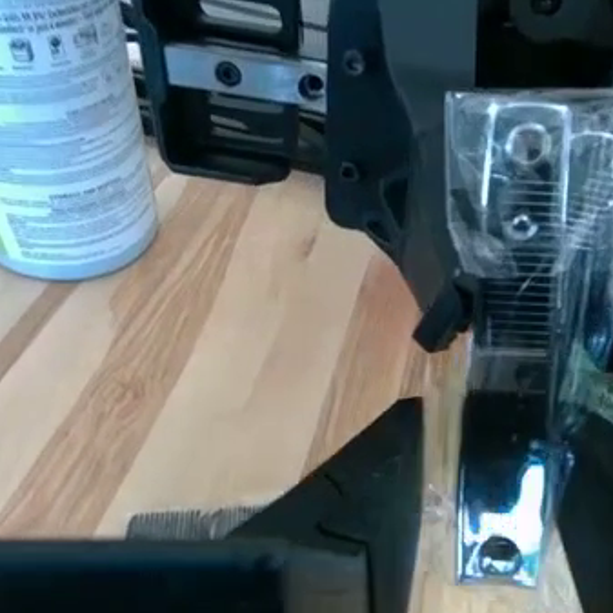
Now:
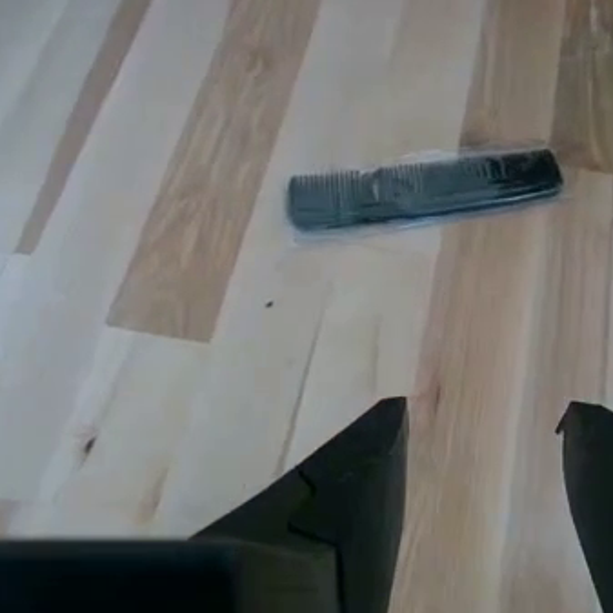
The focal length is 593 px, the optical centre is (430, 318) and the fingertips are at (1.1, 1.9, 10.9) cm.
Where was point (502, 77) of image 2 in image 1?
[345, 422]
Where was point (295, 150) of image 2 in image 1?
[141, 487]
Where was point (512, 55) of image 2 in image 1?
[355, 401]
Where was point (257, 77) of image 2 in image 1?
[124, 408]
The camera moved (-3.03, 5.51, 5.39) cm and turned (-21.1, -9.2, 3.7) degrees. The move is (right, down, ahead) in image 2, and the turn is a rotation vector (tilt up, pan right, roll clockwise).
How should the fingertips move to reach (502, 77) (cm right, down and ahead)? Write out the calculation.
In image 1: (345, 422)
Lens distortion: small
Corrected for the turn = (345, 422) rotated by (21.1, 9.2, -3.7) degrees = (441, 203)
Parallax in y = 203 - 77 = 126 px
Pixels from centre = 203 - 318 = -115 px
Depth = (focal length * move down - pixels from centre * move ahead) / parallax = (593 * 5.51 - (-115) * 5.39) / 126 = (3267.43 - (-619.85)) / 126 = 3887.28 / 126 = 30.9 cm
Right of the camera = (x - centre x) * depth / focal length = (502 - 430) * 30.9 / 593 = 3.8 cm
Down from the camera = (y - centre y) * depth / focal length = (77 - 318) * 30.9 / 593 = -12.6 cm
Offset = (right, down, depth) - fingertips = (3.8, -12.6, 30.9) - (1.1, 1.9, 10.9) = (2.7, -14.5, 20.0) cm
Would closing now pinch that exact spot? no
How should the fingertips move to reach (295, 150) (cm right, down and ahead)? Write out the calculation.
In image 1: (141, 487)
Lens distortion: small
Corrected for the turn = (141, 487) rotated by (21.1, 9.2, -3.7) degrees = (264, 274)
Parallax in y = 274 - 150 = 124 px
Pixels from centre = 274 - 318 = -44 px
Depth = (focal length * move down - pixels from centre * move ahead) / parallax = (593 * 5.51 - (-44) * 5.39) / 124 = (3267.43 - (-237.16)) / 124 = 3504.59 / 124 = 28.3 cm
Right of the camera = (x - centre x) * depth / focal length = (295 - 430) * 28.3 / 593 = -6.4 cm
Down from the camera = (y - centre y) * depth / focal length = (150 - 318) * 28.3 / 593 = -8.0 cm
Offset = (right, down, depth) - fingertips = (-6.4, -8.0, 28.3) - (1.1, 1.9, 10.9) = (-7.5, -9.9, 17.4) cm
Would closing now pinch that exact spot? no
